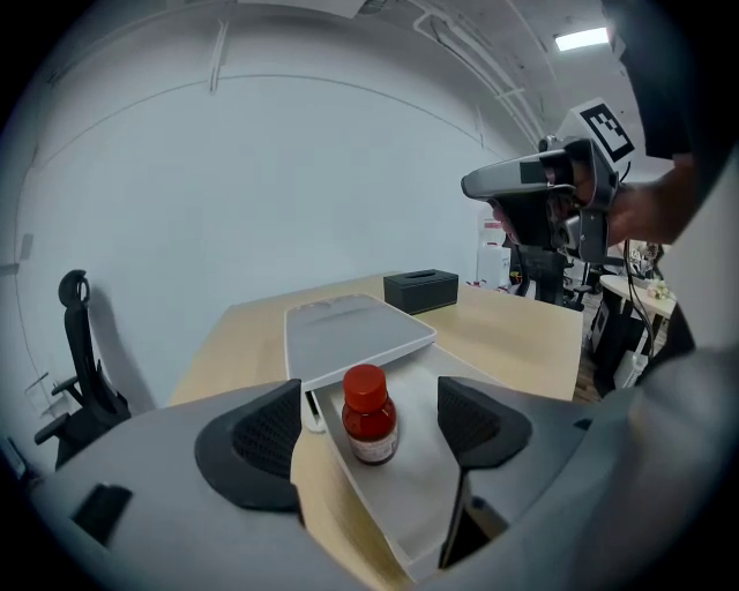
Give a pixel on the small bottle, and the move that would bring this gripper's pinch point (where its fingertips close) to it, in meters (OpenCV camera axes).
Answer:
(370, 417), offset (-0.009, 0.032, -0.003)

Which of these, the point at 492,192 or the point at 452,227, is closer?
the point at 492,192

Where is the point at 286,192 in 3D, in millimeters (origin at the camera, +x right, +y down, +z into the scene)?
(-440, -535, 781)

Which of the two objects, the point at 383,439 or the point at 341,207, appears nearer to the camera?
the point at 383,439

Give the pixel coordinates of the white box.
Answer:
[430, 468]

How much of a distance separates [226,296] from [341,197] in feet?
2.700

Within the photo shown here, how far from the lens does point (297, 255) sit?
0.888 meters

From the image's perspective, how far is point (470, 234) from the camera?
64.15 inches

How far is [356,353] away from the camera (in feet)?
0.658

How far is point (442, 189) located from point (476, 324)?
1.399 metres

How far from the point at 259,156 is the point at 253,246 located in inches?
18.77

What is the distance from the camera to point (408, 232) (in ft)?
3.998

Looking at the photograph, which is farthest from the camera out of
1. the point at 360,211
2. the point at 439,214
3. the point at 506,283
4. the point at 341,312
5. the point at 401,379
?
the point at 506,283

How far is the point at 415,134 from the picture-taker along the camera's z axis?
3.467 ft

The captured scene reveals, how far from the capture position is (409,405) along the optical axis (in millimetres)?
188

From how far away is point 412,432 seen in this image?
153 millimetres

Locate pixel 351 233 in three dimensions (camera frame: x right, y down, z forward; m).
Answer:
(-0.118, -0.366, 1.011)

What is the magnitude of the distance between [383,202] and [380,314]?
3.280ft

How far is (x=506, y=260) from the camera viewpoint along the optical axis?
5.657ft
